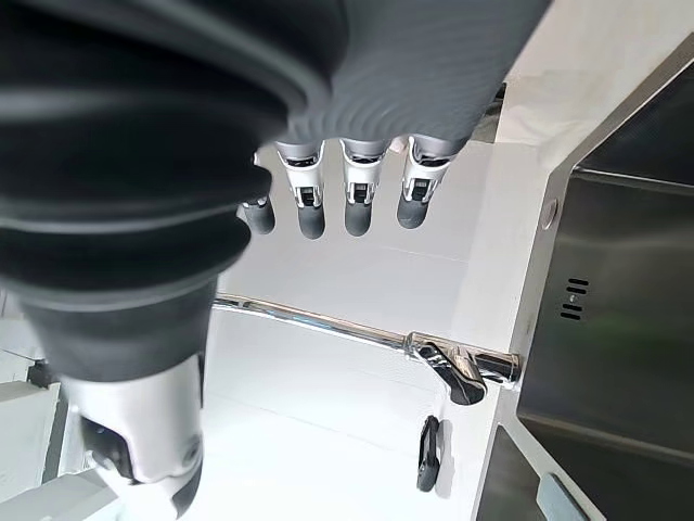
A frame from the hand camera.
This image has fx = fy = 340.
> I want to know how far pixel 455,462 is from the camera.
67.4 centimeters.
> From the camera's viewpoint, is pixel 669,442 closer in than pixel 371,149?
No.
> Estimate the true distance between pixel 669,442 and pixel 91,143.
53.0 centimeters.
